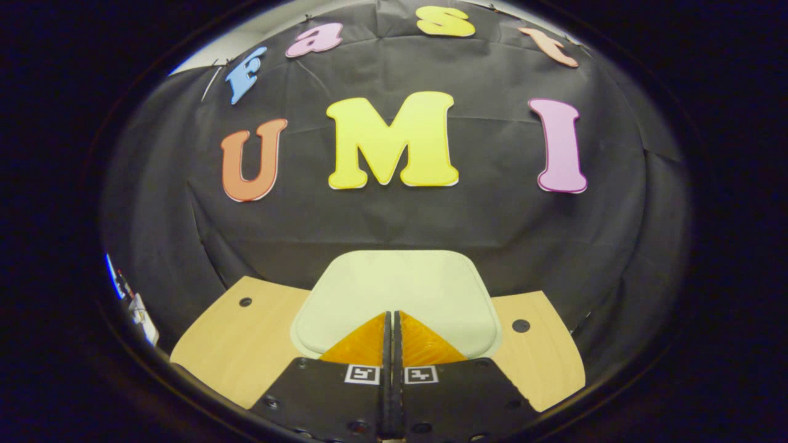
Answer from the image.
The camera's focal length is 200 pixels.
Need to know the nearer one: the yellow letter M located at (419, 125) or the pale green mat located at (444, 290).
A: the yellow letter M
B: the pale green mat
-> B
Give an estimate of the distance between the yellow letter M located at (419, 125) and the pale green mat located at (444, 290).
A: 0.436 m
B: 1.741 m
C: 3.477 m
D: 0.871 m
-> A
